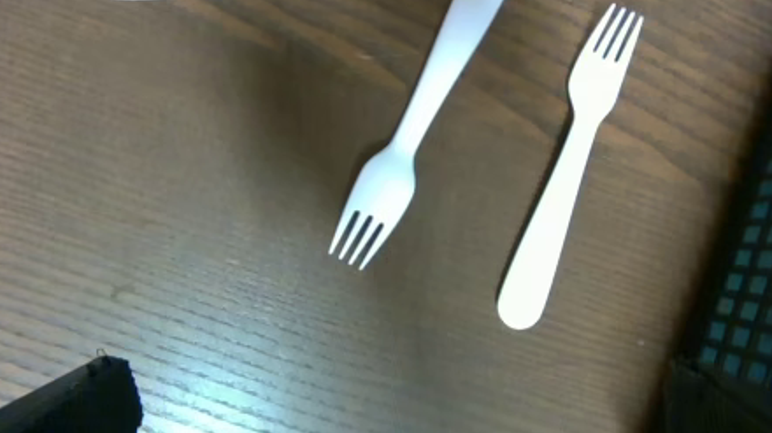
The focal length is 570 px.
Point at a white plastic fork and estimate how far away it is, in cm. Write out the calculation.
Position in the image: (607, 53)
Opposite edges: (511, 326), (621, 8)
Size in pixels = √((621 − 511)² + (326 − 8)²) = 336 px
Real size ≈ 16.9 cm
Depth = focal length × real size / size in pixels = 570 × 16.9 / 336 = 28.7 cm
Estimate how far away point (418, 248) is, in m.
0.266
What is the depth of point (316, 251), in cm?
25.8
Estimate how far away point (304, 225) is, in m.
0.257
